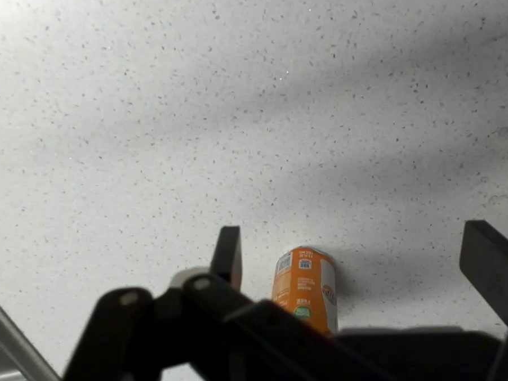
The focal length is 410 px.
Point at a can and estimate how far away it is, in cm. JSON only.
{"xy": [304, 279], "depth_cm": 34.0}
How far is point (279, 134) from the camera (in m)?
0.338
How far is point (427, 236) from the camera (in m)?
0.370
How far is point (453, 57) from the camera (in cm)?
29.9
